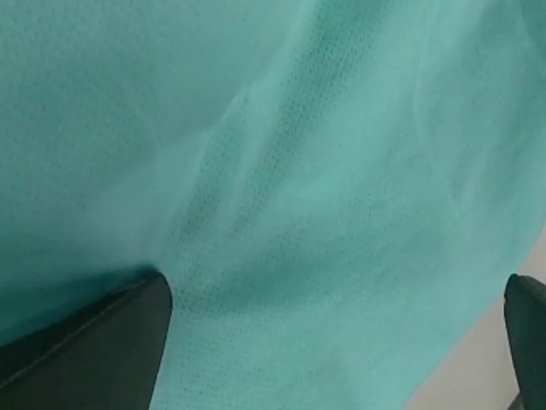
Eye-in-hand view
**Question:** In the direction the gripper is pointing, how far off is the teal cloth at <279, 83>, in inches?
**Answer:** approx. 1.9 inches

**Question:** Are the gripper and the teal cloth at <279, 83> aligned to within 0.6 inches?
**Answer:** no

